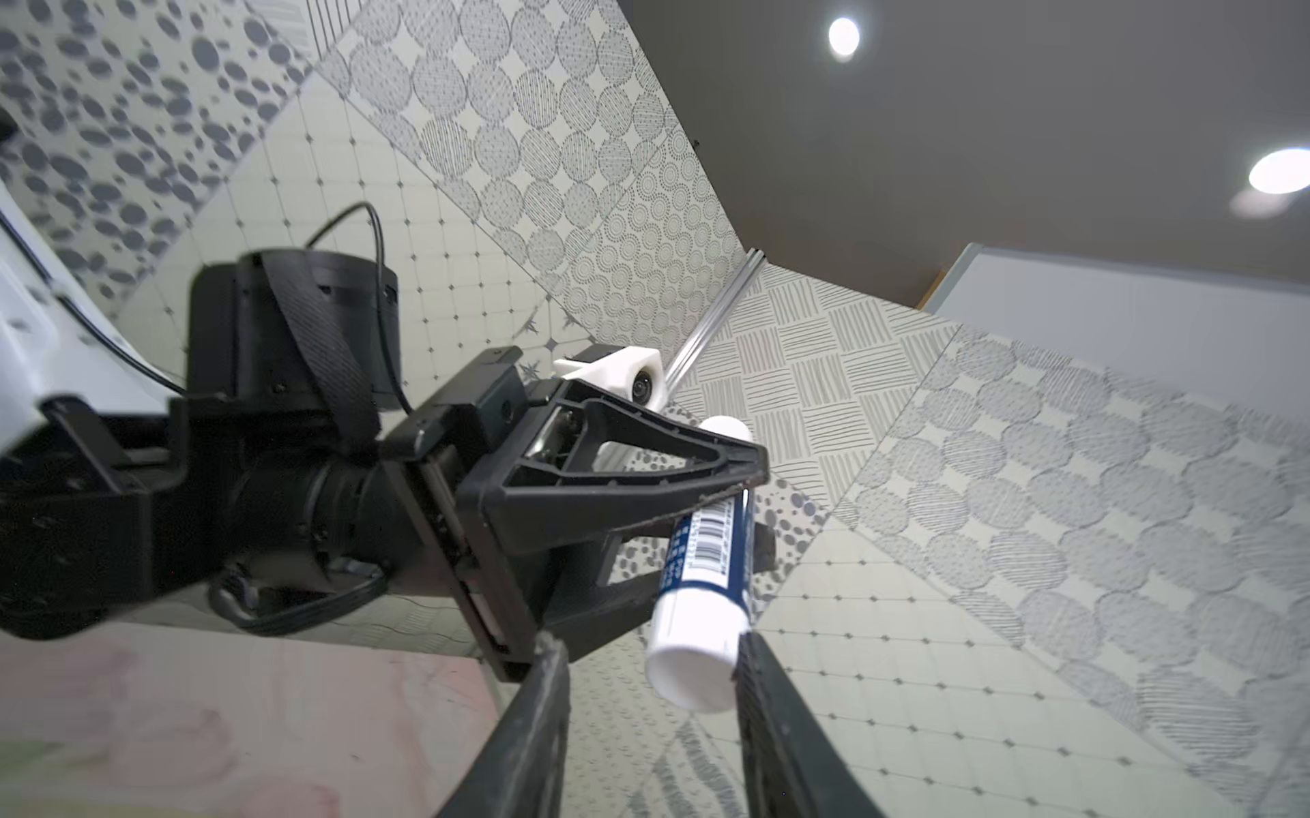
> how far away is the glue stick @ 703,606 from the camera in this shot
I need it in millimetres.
~105 millimetres.
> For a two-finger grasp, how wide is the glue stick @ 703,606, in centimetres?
~2.2 centimetres.
